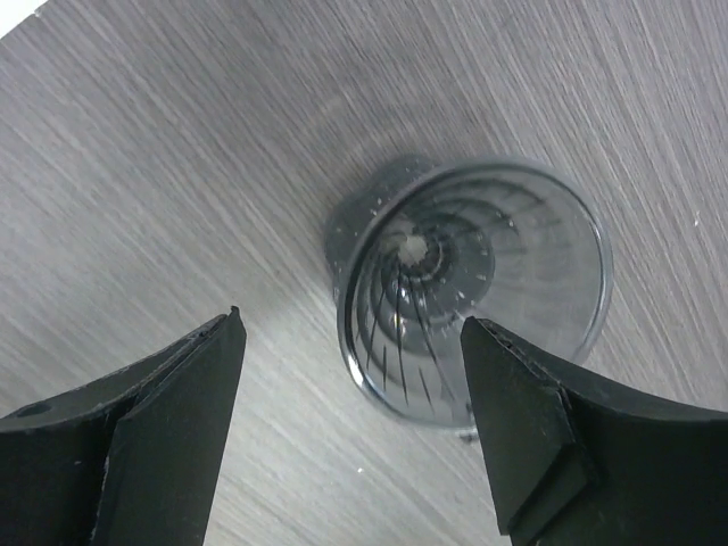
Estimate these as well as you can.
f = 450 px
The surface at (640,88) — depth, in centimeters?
~23.6 centimeters.
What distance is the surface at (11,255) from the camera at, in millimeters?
~191 millimeters.
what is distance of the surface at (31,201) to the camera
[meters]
~0.187 meters.
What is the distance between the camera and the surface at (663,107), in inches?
~9.6 inches.
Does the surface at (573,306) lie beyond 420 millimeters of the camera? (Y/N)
N.
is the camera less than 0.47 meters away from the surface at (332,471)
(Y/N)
Y.
